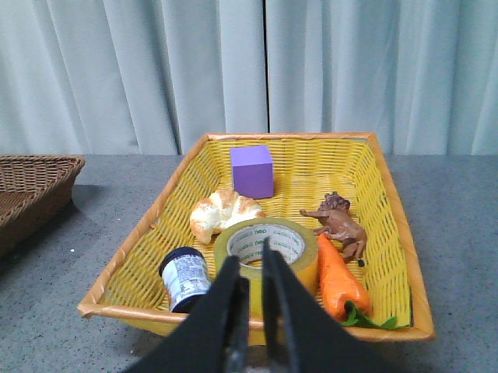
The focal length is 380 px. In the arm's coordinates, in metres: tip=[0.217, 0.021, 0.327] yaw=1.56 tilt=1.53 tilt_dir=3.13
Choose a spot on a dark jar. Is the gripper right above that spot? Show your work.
Dark jar: at (186, 277)
Going straight down, the gripper lands at: (256, 282)
Gap right in the picture: about -0.075 m
Gap up in the picture: about 0.206 m
Picture right, in the arm's axes = (cos(yaw), sin(yaw)) = (cos(1.56), sin(1.56)) = (0.011, 1.000)
Picture up, in the arm's axes = (-sin(yaw), cos(yaw)) = (-1.000, 0.011)
Move = gap right * picture right + gap up * picture up = -0.075 * (0.011, 1.000) + 0.206 * (-1.000, 0.011) = (-0.207, -0.073) m
Target = tip + move = (0.217, 0.021) + (-0.207, -0.073) = (0.010, -0.052) m
Distance to move = sqrt((-0.207)^2 + (-0.073)^2) = 0.219 m
Lined up (within 0.02 m)? 0.219 >= 0.02, so no
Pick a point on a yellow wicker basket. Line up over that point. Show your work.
Yellow wicker basket: at (393, 201)
Going straight down, the gripper lands at: (256, 282)
Gap right in the picture: about 0.152 m
Gap up in the picture: about 0.302 m
Picture right, in the arm's axes = (cos(yaw), sin(yaw)) = (cos(1.56), sin(1.56)) = (0.011, 1.000)
Picture up, in the arm's axes = (-sin(yaw), cos(yaw)) = (-1.000, 0.011)
Move = gap right * picture right + gap up * picture up = 0.152 * (0.011, 1.000) + 0.302 * (-1.000, 0.011) = (-0.300, 0.155) m
Target = tip + move = (0.217, 0.021) + (-0.300, 0.155) = (-0.083, 0.176) m
Distance to move = sqrt((-0.300)^2 + 0.155^2) = 0.338 m
Lined up before moving (within 0.02 m)? 0.338 >= 0.02, so no
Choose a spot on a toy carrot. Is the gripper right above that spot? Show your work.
Toy carrot: at (341, 280)
Going straight down, the gripper lands at: (256, 282)
Gap right in the picture: about 0.071 m
Gap up in the picture: about 0.200 m
Picture right, in the arm's axes = (cos(yaw), sin(yaw)) = (cos(1.56), sin(1.56)) = (0.011, 1.000)
Picture up, in the arm's axes = (-sin(yaw), cos(yaw)) = (-1.000, 0.011)
Move = gap right * picture right + gap up * picture up = 0.071 * (0.011, 1.000) + 0.200 * (-1.000, 0.011) = (-0.199, 0.073) m
Target = tip + move = (0.217, 0.021) + (-0.199, 0.073) = (0.018, 0.094) m
Distance to move = sqrt((-0.199)^2 + 0.073^2) = 0.212 m
Lined up (within 0.02 m)? 0.212 >= 0.02, so no
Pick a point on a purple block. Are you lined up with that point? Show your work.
Purple block: at (250, 170)
Going straight down, the gripper lands at: (256, 282)
Gap right in the picture: about -0.011 m
Gap up in the picture: about 0.419 m
Picture right, in the arm's axes = (cos(yaw), sin(yaw)) = (cos(1.56), sin(1.56)) = (0.011, 1.000)
Picture up, in the arm's axes = (-sin(yaw), cos(yaw)) = (-1.000, 0.011)
Move = gap right * picture right + gap up * picture up = -0.011 * (0.011, 1.000) + 0.419 * (-1.000, 0.011) = (-0.419, -0.006) m
Target = tip + move = (0.217, 0.021) + (-0.419, -0.006) = (-0.202, 0.015) m
Distance to move = sqrt((-0.419)^2 + (-0.006)^2) = 0.419 m
Lined up (within 0.02 m)? 0.419 >= 0.02, so no
